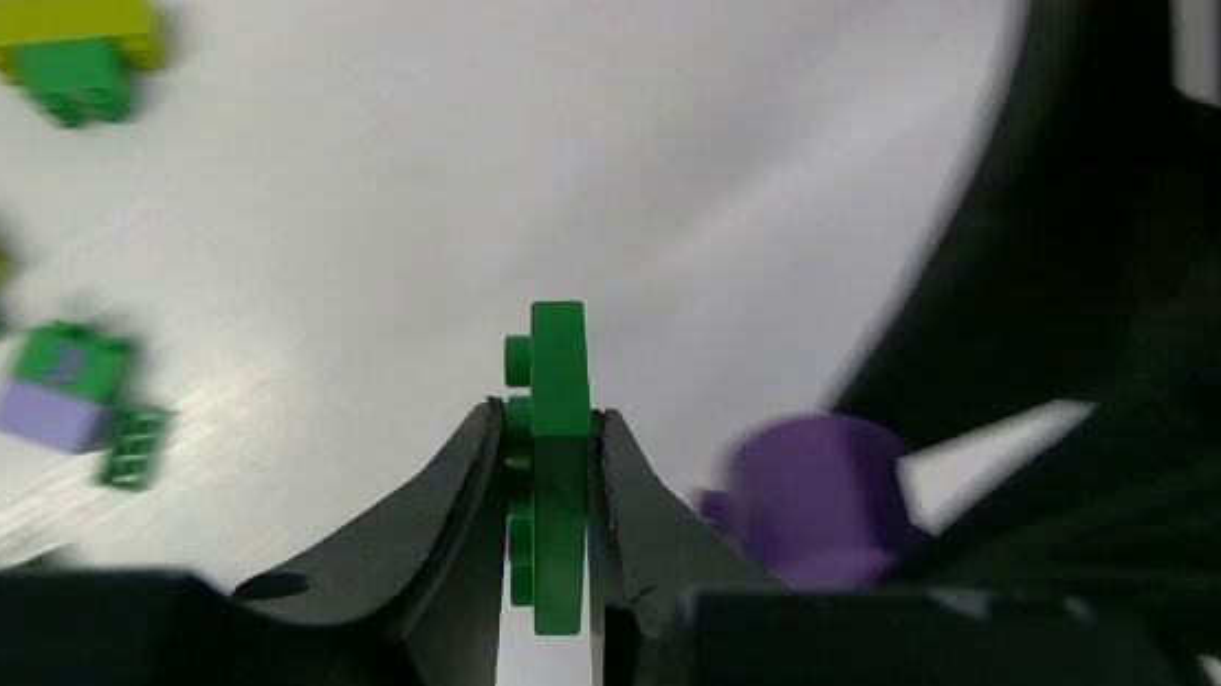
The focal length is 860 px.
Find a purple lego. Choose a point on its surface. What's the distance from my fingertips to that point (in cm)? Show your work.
Where the fingertips would meet: pixel (550, 422), depth ≈ 14.9 cm
Purple lego: pixel (62, 423), depth ≈ 30.1 cm
Forward = object depth - fingertip depth = 30.1 - 14.9 = 15.2 cm
Right of the fingertips ≈ -17.8 cm
Down from the fingertips ≈ 1.9 cm
Straight-line distance = sqrt(forward^2 + right^2 + down^2) = sqrt(15.2^2 + (-17.8)^2 + 1.9^2) = 23.5 cm
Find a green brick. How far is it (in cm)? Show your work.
Position in the image: (82, 363)
Edges: (65, 392), (85, 329)
Size in the image = sqrt((85 - 65)^2 + (392 - 329)^2) = 66 px
Actual size ≈ 2.3 cm
Distance = focal length * actual size / size in the image = 860 * 2.3 / 66 = 30.0 cm
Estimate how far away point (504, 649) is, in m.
0.359
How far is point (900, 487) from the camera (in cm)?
15.7
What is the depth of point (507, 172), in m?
0.376
